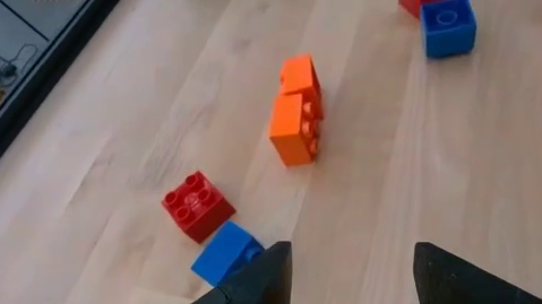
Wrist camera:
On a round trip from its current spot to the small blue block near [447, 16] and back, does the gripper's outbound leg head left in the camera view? no
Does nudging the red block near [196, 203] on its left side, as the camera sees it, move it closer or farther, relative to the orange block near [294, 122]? closer
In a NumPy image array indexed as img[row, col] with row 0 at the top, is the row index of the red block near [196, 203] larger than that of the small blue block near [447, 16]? yes
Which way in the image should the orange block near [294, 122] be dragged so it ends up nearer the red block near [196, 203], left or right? left
